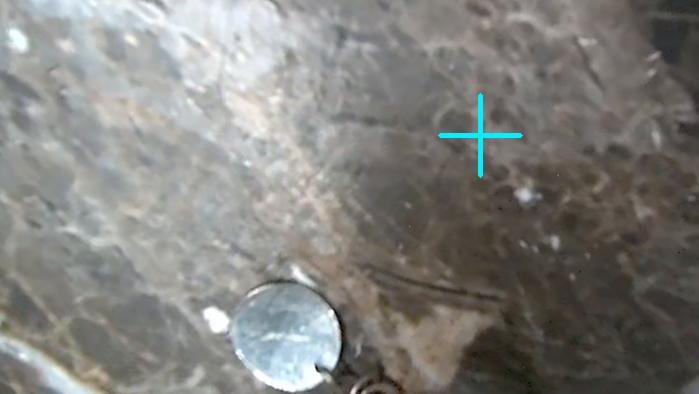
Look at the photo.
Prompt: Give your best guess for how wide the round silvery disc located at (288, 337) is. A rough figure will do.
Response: 0.02 metres

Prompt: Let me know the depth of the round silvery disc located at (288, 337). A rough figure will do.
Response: 0.10 metres

